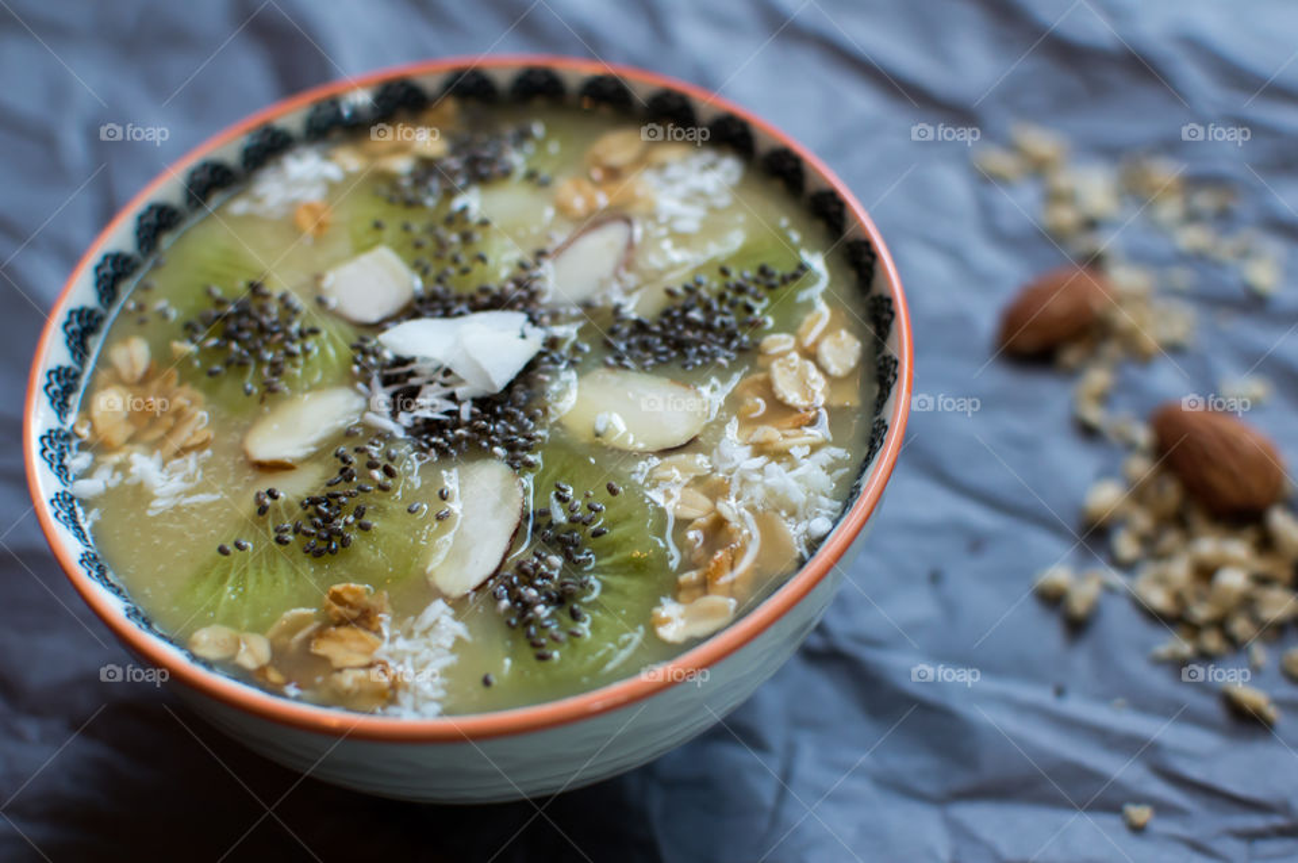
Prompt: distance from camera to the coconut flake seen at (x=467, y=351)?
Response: roughly 0.263 m

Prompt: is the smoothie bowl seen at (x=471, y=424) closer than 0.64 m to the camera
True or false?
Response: true

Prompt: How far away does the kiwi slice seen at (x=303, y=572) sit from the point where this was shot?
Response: roughly 0.252 m

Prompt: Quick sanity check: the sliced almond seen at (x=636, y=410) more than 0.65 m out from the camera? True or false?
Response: false

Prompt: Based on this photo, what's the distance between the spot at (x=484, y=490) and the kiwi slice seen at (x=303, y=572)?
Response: roughly 0.028 m

